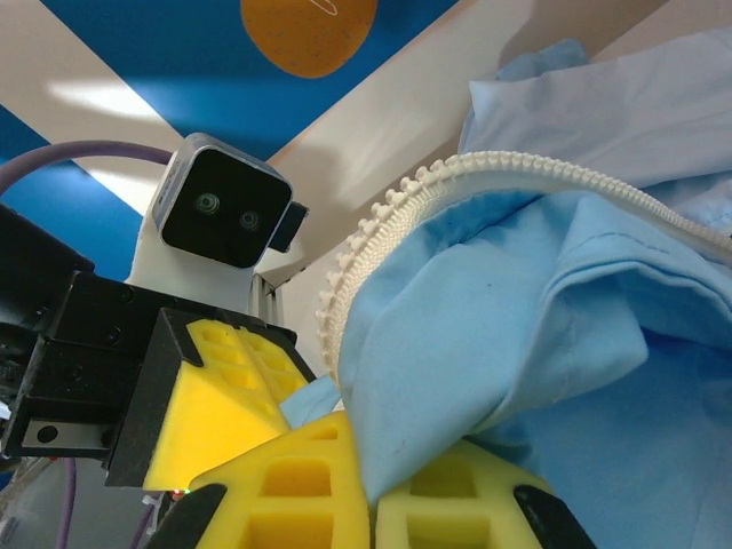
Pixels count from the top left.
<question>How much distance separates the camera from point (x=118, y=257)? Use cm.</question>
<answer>64.9 cm from the camera.</answer>
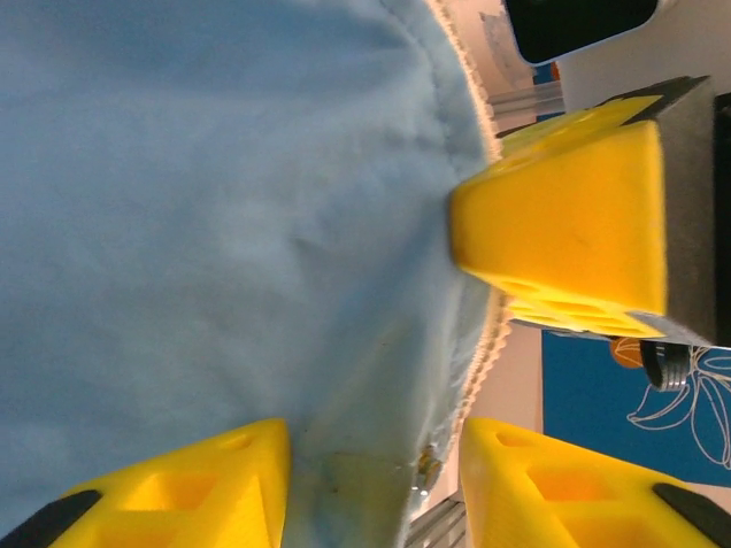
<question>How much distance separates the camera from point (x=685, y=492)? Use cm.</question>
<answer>6.2 cm from the camera.</answer>
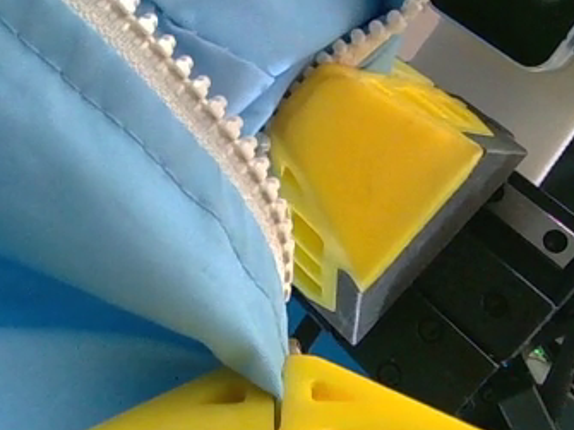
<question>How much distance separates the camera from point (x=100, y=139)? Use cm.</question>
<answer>7.5 cm from the camera.</answer>
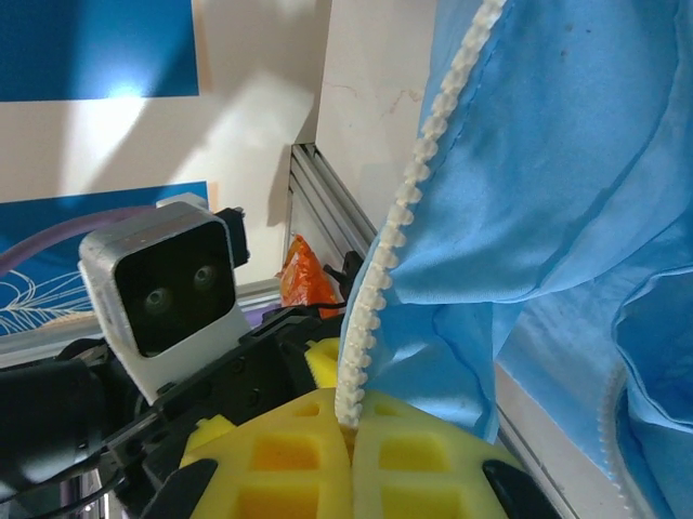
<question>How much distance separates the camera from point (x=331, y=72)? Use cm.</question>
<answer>45.7 cm from the camera.</answer>
